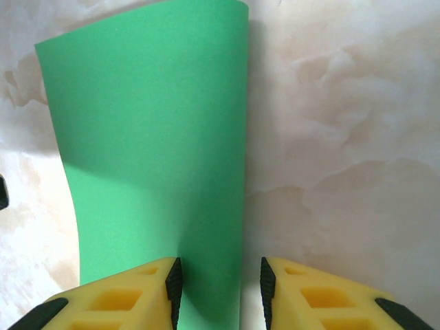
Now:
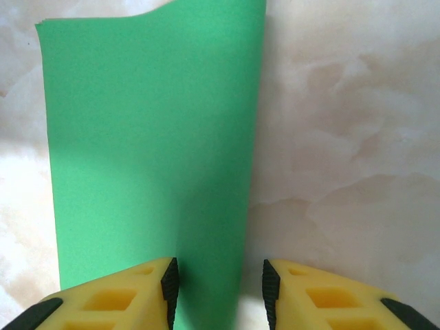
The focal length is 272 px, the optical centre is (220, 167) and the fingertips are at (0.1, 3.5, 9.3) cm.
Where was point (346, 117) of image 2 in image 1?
[334, 106]
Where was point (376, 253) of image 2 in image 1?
[370, 239]
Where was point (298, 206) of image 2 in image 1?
[293, 194]
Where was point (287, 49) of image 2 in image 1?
[277, 47]
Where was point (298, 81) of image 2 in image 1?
[288, 76]
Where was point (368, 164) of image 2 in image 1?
[358, 151]
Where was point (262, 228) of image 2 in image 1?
[260, 216]
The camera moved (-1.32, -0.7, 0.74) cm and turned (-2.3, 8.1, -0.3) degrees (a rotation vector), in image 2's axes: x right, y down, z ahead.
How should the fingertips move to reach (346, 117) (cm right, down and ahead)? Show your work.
Match in image 1: (334, 106)
Lens distortion: small
With the camera's turn undone = (334, 106) rotated by (2.3, -8.1, 0.3) degrees = (292, 98)
Parallax in x = 292 - 346 = -54 px
Pixels from centre = 292 - 220 = 72 px
Depth = (focal length * move right - pixels from centre * move ahead) / parallax = (272 * (-1.32) - 72 * 0.74) / (-54) = (-359.04 - 53.28) / (-54) = -412.32 / (-54) = 7.6 cm
Right of the camera = (x - centre x) * depth / focal length = (346 - 220) * 7.6 / 272 = 3.5 cm
Down from the camera = (y - centre y) * depth / focal length = (117 - 167) * 7.6 / 272 = -1.4 cm
Offset = (right, down, depth) - fingertips = (3.5, -1.4, 7.6) - (0.1, 3.5, 9.3) = (3.4, -4.9, -1.7) cm
Would the fingertips close on that exact spot? no
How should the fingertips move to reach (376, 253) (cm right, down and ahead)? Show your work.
Match in image 1: (370, 239)
Lens distortion: small
With the camera's turn undone = (370, 239) rotated by (2.3, -8.1, 0.3) degrees = (322, 224)
Parallax in x = 322 - 376 = -54 px
Pixels from centre = 322 - 220 = 102 px
Depth = (focal length * move right - pixels from centre * move ahead) / parallax = (272 * (-1.32) - 102 * 0.74) / (-54) = (-359.04 - 75.48) / (-54) = -434.52 / (-54) = 8.0 cm
Right of the camera = (x - centre x) * depth / focal length = (376 - 220) * 8.0 / 272 = 4.6 cm
Down from the camera = (y - centre y) * depth / focal length = (253 - 167) * 8.0 / 272 = 2.5 cm
Offset = (right, down, depth) - fingertips = (4.6, 2.5, 8.0) - (0.1, 3.5, 9.3) = (4.5, -1.0, -1.3) cm
Would the fingertips close on that exact spot? maybe
